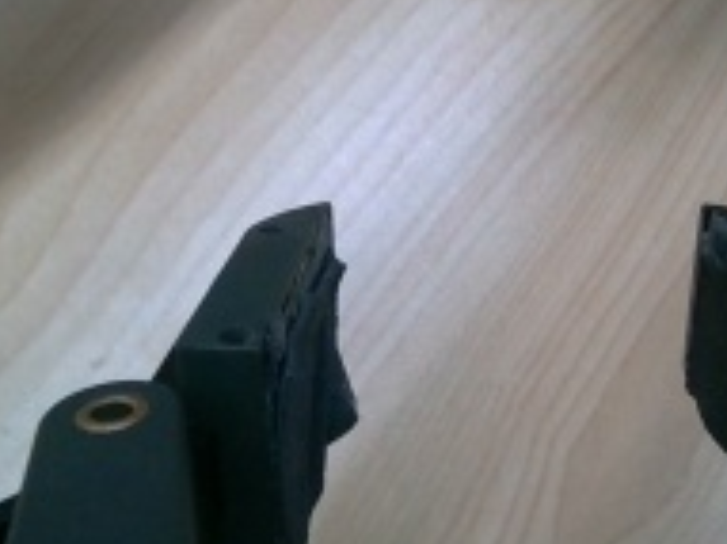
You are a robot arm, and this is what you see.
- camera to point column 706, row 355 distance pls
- 3.8 in
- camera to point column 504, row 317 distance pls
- 6.8 in
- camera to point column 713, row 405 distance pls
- 3.7 in
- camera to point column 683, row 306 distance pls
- 7.0 in
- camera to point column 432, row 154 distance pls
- 7.4 in
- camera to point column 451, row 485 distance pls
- 6.3 in
